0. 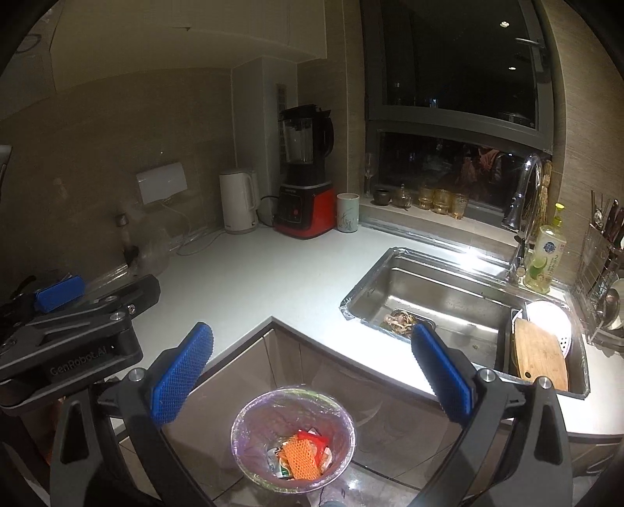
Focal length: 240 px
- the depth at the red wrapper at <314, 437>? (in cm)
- Close to 50.8 cm.
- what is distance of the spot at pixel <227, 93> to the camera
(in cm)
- 80.8 cm from the camera.
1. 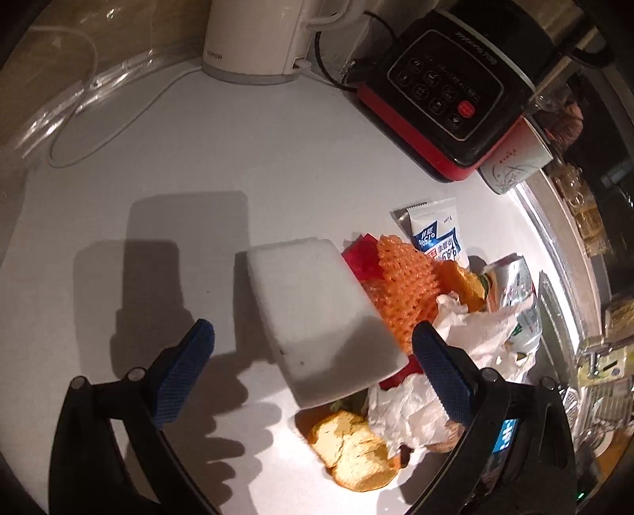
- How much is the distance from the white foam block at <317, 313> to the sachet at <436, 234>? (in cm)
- 16.1 cm
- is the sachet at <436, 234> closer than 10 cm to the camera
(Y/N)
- N
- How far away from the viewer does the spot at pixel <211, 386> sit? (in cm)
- Maybe 13.5 cm.
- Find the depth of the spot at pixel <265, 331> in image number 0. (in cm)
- Approximately 55.1 cm.
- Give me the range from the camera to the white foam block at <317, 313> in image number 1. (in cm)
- Close to 12.6 cm.
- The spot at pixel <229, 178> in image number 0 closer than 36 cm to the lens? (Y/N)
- N
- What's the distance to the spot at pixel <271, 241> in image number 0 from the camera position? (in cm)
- It's roughly 87.6 cm from the lens.
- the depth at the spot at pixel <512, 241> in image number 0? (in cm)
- It's about 64.3 cm away.
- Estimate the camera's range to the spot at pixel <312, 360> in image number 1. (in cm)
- Maybe 10.9 cm.
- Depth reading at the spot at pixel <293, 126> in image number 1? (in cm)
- Around 23.4 cm.
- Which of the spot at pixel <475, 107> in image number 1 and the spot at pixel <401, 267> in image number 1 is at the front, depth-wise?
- Pretty sure it's the spot at pixel <401, 267> in image number 1.
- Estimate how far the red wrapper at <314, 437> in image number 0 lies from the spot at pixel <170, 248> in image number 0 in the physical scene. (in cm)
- Somewhere around 83.1 cm.
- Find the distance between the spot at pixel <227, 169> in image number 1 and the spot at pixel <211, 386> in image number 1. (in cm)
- 17.0 cm or so.
